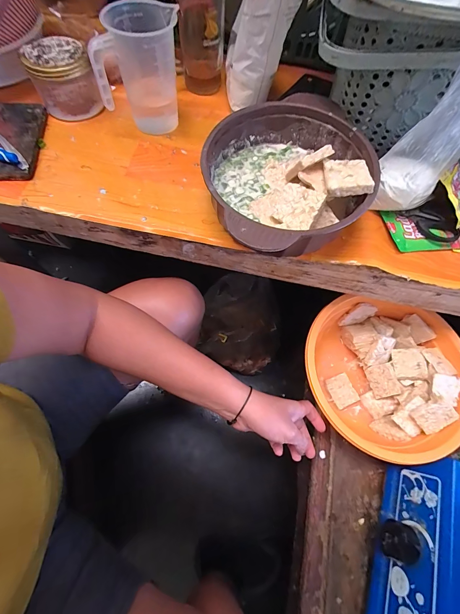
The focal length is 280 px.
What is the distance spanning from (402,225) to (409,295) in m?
0.102

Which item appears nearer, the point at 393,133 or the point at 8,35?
the point at 393,133

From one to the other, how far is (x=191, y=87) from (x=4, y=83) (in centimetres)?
33.4

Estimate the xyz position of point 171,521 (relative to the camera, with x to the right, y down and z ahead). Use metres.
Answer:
(-0.165, 0.609, 0.809)

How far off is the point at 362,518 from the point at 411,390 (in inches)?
8.65

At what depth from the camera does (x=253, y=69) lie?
41.3 centimetres

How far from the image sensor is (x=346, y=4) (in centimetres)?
28.7

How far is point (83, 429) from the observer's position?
0.506 meters

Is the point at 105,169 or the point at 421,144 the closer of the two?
the point at 421,144

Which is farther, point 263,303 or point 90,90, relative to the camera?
point 263,303

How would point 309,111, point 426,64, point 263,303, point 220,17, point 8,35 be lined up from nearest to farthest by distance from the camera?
point 426,64
point 309,111
point 220,17
point 8,35
point 263,303

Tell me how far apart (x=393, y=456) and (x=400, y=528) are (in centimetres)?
8.7

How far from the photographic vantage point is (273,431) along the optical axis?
34.6 cm

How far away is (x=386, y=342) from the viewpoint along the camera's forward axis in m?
0.511

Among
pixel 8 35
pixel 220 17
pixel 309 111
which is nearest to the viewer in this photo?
pixel 309 111

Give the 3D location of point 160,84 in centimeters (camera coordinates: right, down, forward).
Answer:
(-10.6, -33.7, 43.2)

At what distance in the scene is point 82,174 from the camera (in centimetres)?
42.1

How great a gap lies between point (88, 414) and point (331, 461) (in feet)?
1.404

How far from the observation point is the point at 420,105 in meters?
0.355

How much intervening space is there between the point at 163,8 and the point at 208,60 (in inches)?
4.47

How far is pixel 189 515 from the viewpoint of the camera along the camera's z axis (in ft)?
2.653

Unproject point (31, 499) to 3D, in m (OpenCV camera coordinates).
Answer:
(-0.205, 0.199, 0.294)

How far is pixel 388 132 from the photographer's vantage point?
0.399 m
